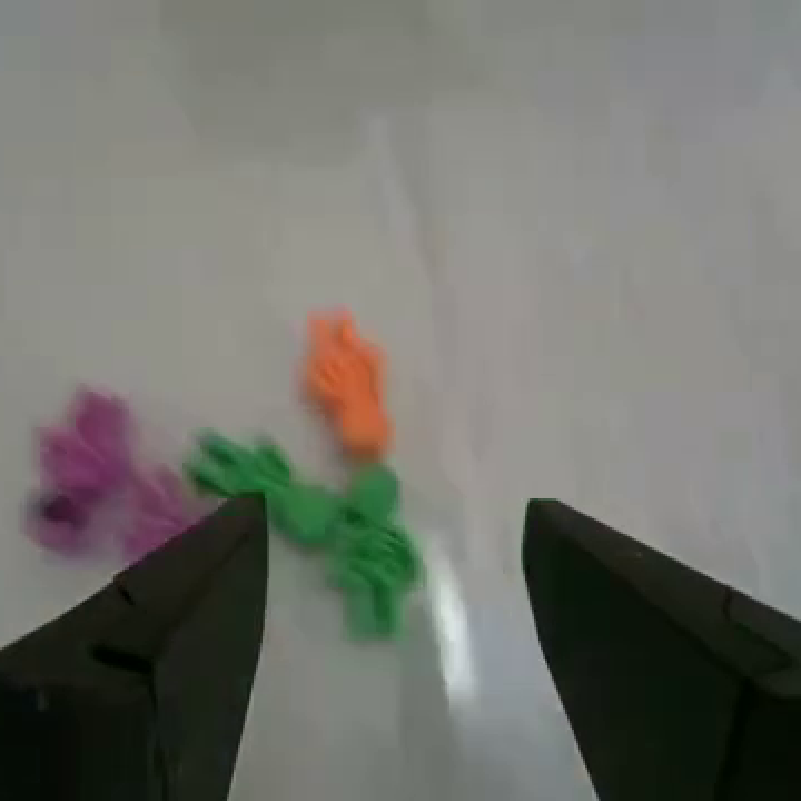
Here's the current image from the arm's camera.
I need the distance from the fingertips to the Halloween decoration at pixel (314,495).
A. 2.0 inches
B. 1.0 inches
A. 2.0 inches
